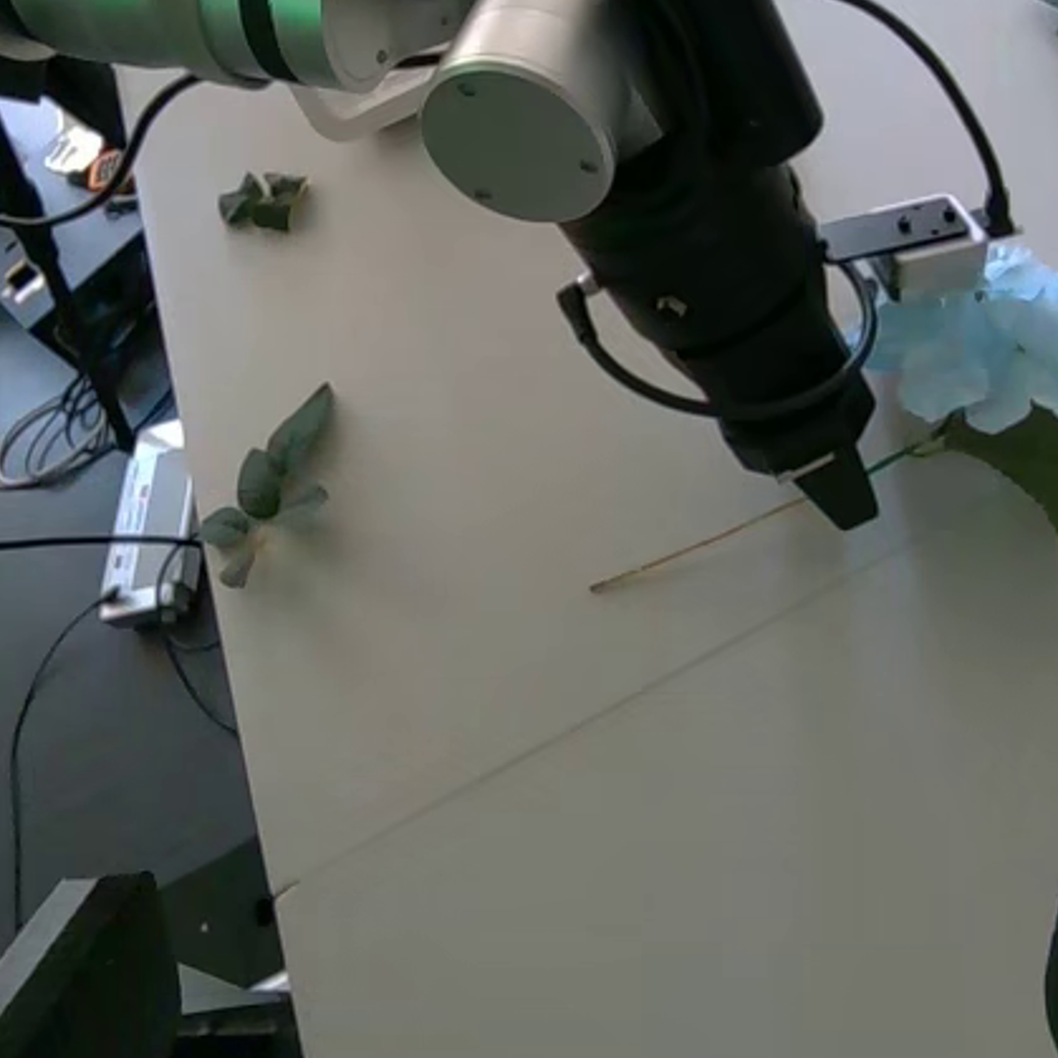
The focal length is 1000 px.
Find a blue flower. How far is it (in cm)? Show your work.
Position in the image: (1023, 334)
Edges: (1016, 422), (1042, 263)
Apparent size = sqrt((1042 - 1016)^2 + (422 - 263)^2) = 161 px
Physical size ≈ 7.5 cm
Depth = focal length * physical size / apparent size = 1000 * 7.5 / 161 = 46.6 cm
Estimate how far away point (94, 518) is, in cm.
179.3
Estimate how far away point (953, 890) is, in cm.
40.0
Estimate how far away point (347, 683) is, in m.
0.536
